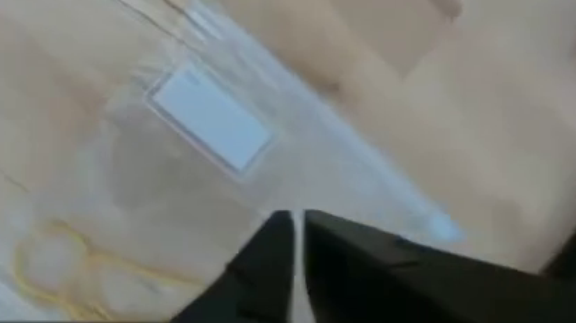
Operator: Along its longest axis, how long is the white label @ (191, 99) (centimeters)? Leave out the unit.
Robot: 4.7
